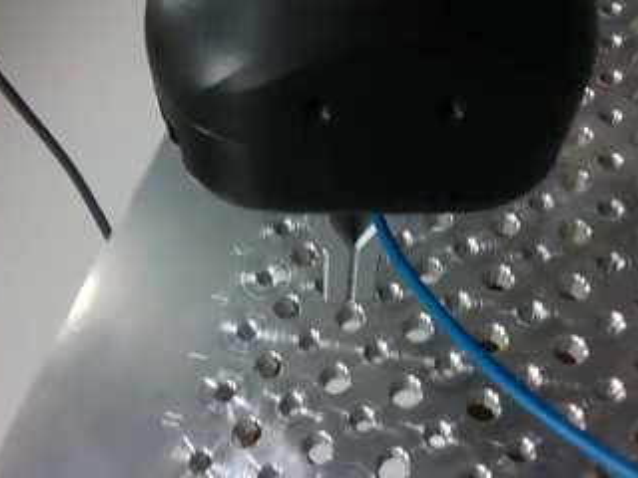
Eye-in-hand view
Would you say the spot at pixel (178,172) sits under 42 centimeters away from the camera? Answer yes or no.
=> Yes.
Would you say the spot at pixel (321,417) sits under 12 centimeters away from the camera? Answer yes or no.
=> No.
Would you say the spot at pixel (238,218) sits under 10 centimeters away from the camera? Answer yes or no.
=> No.
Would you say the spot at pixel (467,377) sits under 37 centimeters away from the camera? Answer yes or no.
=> Yes.
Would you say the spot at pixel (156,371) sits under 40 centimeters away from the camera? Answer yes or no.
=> Yes.
